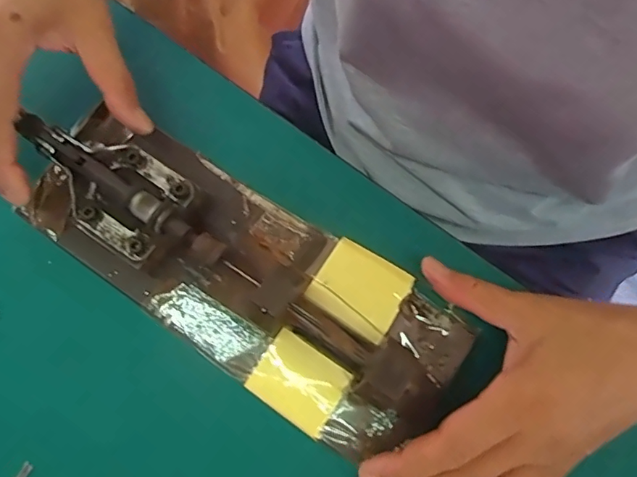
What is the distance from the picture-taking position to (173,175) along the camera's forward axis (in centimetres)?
29.8

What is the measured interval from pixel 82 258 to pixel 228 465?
0.153m

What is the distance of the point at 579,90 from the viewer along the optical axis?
0.232 metres

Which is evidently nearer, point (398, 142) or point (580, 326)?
point (580, 326)

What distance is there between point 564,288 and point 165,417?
34.3 cm

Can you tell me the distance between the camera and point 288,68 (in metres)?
0.498

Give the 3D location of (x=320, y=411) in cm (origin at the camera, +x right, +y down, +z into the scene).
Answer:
(0.1, 9.8, 28.7)

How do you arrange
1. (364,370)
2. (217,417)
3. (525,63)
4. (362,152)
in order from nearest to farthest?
(525,63) < (364,370) < (217,417) < (362,152)

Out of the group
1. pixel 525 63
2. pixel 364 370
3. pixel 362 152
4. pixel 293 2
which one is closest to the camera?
pixel 525 63

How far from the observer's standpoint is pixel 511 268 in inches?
17.33

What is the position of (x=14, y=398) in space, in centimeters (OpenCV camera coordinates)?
(-18.1, 9.5, 29.5)

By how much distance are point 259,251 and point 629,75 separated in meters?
0.206

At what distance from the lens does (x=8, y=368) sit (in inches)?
11.80

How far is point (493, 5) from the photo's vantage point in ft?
0.722

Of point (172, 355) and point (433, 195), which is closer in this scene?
point (172, 355)

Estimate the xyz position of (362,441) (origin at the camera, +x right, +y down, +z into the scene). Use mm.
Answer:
(25, 115, 289)

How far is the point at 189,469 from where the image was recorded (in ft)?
0.962

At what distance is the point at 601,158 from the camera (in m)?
0.272

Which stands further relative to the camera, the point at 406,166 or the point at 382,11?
the point at 406,166

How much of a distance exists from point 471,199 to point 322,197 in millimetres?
138

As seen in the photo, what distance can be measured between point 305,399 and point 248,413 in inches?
1.62

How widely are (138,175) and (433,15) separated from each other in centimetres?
18.7

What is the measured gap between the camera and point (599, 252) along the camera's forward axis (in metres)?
0.434
